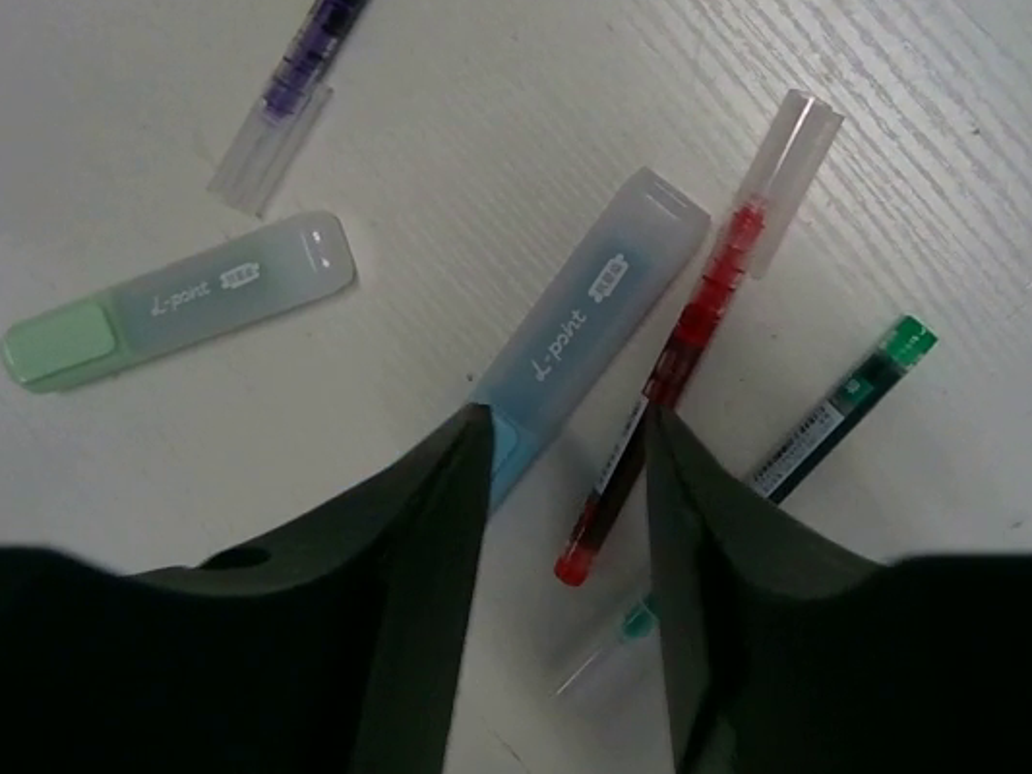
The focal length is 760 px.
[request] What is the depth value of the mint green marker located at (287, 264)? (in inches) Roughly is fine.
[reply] Around 8 in.
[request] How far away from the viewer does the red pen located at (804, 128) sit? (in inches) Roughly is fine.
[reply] Around 7 in.
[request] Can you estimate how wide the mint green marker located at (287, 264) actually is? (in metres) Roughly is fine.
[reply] Around 0.02 m.
